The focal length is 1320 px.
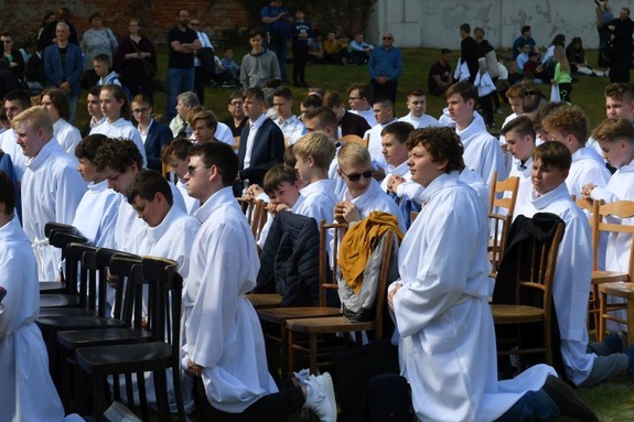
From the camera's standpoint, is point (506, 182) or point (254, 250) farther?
point (506, 182)

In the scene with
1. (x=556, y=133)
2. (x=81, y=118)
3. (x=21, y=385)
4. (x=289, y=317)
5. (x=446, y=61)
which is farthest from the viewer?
(x=446, y=61)

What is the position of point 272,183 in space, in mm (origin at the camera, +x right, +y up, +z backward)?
(-301, 188, -8981)

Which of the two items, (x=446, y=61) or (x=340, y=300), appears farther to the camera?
(x=446, y=61)

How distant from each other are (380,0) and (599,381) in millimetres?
26730

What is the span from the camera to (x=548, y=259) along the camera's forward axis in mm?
8374

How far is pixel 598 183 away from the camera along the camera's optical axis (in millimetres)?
10936

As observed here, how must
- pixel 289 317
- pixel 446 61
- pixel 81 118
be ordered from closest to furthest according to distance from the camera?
pixel 289 317 → pixel 81 118 → pixel 446 61

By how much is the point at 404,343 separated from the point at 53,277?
10.9 feet

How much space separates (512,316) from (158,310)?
92.4 inches

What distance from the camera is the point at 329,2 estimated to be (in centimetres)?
3388

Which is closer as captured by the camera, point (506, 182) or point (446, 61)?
point (506, 182)

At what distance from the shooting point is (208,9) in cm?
3235

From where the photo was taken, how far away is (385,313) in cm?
811

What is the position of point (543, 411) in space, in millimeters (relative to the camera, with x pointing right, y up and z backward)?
(1277, -1135, -7479)

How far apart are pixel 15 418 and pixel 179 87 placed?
612 inches

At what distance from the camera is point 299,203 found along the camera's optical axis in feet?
30.5

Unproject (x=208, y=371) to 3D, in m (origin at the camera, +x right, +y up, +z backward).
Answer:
(-0.61, -0.91, -7.42)

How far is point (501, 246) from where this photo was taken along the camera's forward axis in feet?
30.3

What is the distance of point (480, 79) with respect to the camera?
26473 millimetres

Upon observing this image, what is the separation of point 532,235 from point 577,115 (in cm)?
249

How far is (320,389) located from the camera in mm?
7559

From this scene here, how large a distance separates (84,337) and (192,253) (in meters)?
0.80
